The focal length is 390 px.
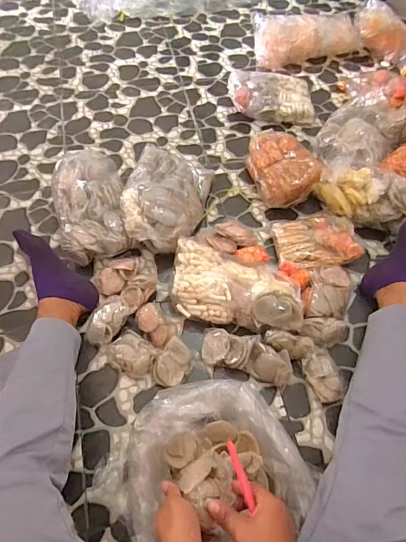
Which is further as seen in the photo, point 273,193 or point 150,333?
point 273,193

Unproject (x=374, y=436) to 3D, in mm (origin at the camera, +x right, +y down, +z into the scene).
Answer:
(260, 250, 585)

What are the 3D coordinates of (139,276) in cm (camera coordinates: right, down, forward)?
(-14.1, 1.2, 86.3)

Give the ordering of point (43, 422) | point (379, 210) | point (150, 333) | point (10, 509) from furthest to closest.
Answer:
point (379, 210) → point (150, 333) → point (43, 422) → point (10, 509)

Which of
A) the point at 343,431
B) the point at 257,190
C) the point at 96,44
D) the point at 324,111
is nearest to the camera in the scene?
the point at 343,431

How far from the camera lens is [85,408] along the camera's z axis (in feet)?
2.513

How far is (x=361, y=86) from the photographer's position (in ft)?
4.022

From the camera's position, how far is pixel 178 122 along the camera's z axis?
1200 mm

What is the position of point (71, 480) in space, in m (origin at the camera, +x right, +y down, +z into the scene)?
(-0.235, 0.373, 0.688)

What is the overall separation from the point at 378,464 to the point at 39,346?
1.928 feet

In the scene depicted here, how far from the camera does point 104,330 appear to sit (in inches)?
31.28

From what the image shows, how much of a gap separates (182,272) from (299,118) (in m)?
0.667

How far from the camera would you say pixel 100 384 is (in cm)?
79.0

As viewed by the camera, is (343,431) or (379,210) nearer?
(343,431)

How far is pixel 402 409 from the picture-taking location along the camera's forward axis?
64.2 centimetres

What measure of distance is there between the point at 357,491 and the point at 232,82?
1095mm

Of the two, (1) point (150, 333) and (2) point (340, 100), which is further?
(2) point (340, 100)

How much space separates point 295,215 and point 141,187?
419 millimetres

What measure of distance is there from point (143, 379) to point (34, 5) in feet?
4.973

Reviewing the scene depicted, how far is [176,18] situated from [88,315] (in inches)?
49.01

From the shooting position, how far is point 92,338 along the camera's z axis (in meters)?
0.805

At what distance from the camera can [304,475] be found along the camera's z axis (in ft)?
2.018

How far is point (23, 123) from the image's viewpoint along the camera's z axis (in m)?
1.163
